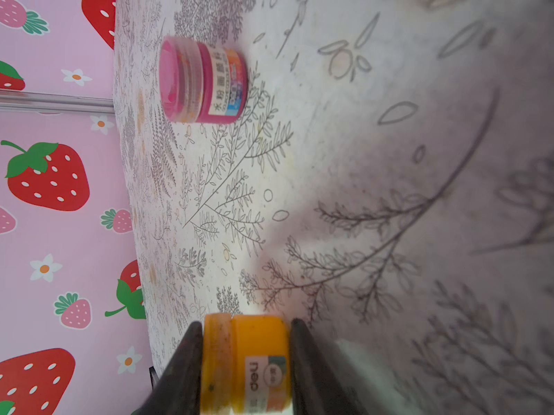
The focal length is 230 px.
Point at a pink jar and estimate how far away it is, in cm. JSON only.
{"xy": [202, 72], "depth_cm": 9.8}
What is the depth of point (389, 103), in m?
0.062
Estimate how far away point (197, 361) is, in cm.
7.8
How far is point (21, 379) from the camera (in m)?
0.529
